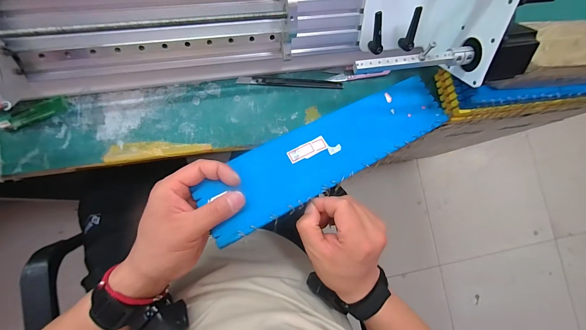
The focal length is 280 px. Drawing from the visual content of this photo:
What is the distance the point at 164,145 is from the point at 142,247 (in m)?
0.147

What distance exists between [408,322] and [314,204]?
211mm

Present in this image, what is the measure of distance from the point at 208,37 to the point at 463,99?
0.351m

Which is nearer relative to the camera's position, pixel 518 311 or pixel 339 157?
pixel 339 157

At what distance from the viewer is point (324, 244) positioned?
1.011ft

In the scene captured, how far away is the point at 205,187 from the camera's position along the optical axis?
0.302m

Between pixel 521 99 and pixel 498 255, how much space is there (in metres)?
1.103

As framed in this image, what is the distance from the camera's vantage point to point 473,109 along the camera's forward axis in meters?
0.408

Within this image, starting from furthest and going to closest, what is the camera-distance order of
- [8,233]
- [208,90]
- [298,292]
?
1. [8,233]
2. [208,90]
3. [298,292]

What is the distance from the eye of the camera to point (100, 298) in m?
0.285

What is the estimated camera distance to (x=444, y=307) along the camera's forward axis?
1.178 metres

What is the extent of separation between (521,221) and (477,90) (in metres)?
1.161

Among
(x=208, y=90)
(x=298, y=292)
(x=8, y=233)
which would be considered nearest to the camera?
(x=298, y=292)

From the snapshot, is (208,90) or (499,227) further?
(499,227)

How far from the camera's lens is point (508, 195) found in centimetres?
124.0

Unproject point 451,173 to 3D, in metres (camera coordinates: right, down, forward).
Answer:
(0.680, 0.037, 1.207)

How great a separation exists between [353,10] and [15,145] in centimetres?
46.6

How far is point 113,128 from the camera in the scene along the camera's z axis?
0.365 meters

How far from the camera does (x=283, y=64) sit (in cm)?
39.5

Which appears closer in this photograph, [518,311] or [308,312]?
[308,312]

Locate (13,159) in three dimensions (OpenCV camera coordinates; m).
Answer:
(-0.350, -0.007, 0.353)

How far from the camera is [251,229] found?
29.1 centimetres

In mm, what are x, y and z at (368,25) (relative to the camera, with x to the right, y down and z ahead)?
(99, -183, 369)
